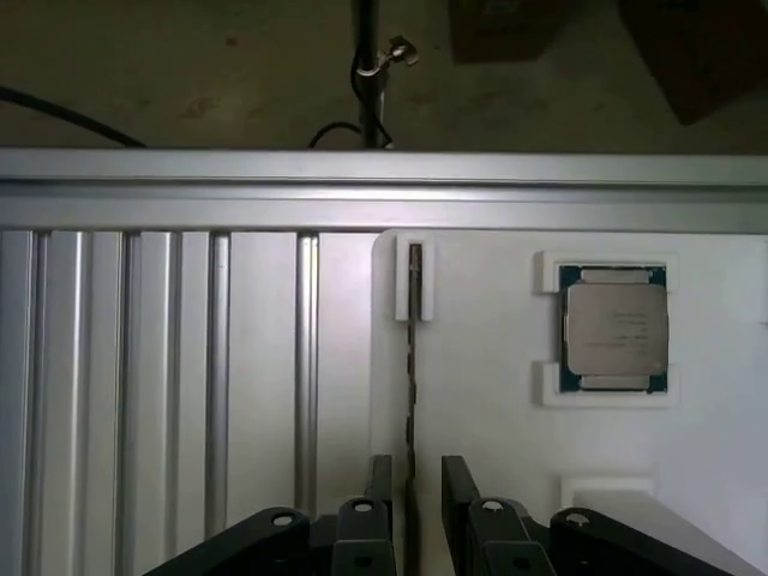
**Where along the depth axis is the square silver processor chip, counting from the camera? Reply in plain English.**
Roughly 7.6 inches.

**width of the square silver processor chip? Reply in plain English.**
Looks like 1.7 inches.

